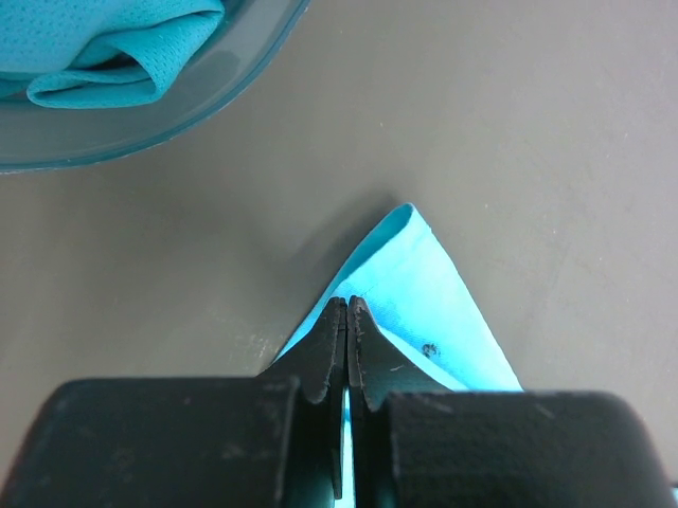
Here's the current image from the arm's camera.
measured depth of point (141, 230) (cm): 16
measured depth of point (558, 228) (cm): 28
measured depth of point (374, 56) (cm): 20
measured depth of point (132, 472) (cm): 3
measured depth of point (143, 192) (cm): 16
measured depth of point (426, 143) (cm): 22
